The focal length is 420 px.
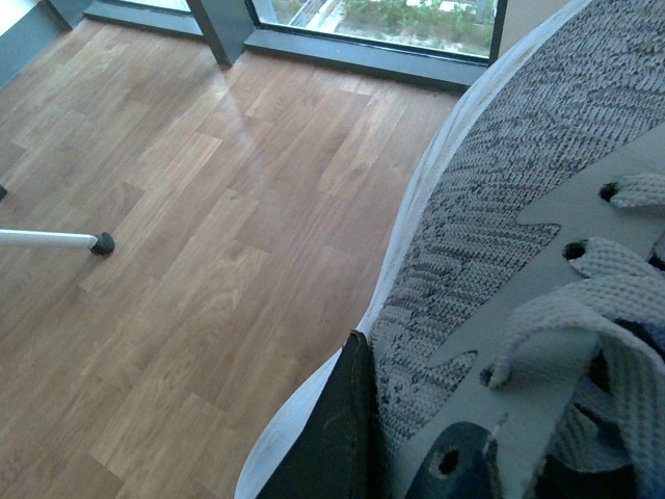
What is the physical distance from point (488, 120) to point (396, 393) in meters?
0.073

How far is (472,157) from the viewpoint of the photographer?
10.0cm

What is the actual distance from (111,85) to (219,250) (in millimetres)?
808

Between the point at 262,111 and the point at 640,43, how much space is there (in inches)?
43.75

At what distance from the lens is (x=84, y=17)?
1560 mm

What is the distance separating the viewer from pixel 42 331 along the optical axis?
2.948 feet

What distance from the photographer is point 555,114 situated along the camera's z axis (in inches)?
3.57

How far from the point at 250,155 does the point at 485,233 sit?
1.013m

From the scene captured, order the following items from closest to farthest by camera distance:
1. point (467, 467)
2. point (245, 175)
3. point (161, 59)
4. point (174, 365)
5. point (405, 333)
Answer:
1. point (467, 467)
2. point (405, 333)
3. point (174, 365)
4. point (245, 175)
5. point (161, 59)

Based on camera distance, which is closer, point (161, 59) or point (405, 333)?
point (405, 333)

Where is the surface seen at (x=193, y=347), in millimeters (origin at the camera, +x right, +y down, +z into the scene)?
(-269, 180, 804)

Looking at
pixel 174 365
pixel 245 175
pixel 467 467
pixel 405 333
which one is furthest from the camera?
pixel 245 175

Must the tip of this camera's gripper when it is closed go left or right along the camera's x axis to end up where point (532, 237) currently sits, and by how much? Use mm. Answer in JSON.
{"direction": "right", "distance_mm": 28}

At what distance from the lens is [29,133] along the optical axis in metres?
1.259

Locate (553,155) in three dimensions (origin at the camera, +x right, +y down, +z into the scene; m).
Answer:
(0.045, -0.020, 0.084)

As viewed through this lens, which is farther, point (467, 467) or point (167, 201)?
point (167, 201)

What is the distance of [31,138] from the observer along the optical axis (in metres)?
1.246

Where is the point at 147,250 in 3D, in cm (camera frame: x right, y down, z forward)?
(-42.5, -1.2, 94.9)

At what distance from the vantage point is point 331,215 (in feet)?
2.931

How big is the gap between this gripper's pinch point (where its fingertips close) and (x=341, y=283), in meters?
0.708

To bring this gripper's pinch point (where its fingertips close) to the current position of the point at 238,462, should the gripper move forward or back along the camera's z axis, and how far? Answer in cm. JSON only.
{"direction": "forward", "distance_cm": 58.5}

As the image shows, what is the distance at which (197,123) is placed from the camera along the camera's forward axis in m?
1.139

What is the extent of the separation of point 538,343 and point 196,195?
3.334 feet

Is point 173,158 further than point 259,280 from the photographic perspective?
Yes

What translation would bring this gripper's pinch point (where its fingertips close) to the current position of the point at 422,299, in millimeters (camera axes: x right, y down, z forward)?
(9, -12, -18)

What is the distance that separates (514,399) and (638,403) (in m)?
0.016

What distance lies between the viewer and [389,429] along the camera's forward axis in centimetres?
7.1
